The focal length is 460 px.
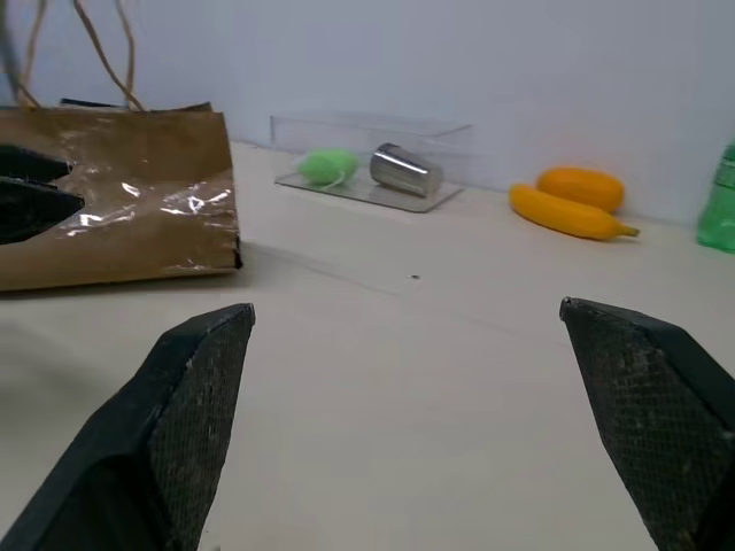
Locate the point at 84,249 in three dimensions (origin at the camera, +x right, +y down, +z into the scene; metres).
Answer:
(-0.212, -0.021, 0.344)

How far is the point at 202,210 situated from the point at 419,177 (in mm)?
328

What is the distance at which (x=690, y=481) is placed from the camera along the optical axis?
63mm

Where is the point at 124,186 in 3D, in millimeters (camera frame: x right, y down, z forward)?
(-189, -73, 360)

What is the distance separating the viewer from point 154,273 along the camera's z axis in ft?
1.176

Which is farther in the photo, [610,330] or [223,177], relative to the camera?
[223,177]

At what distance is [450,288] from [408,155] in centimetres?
30.5

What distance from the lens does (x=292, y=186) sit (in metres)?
0.649

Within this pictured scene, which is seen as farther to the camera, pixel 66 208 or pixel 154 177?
pixel 154 177

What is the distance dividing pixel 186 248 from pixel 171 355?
31.0cm

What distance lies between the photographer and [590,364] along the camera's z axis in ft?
0.297

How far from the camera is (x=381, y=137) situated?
0.642 metres

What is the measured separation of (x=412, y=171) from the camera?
613mm

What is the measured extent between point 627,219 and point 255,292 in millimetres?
503

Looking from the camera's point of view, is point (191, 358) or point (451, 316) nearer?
point (191, 358)

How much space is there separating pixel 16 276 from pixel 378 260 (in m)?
0.290

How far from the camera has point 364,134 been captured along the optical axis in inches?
24.86

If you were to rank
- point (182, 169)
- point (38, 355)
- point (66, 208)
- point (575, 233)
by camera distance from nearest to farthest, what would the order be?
point (66, 208) < point (38, 355) < point (182, 169) < point (575, 233)

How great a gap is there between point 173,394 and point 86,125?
1.219ft

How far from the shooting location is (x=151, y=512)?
6.0 centimetres

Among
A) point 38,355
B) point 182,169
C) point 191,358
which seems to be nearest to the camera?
point 191,358

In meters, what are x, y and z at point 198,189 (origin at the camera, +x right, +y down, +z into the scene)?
(-0.135, -0.072, 0.372)

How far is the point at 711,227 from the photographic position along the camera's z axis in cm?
51.2
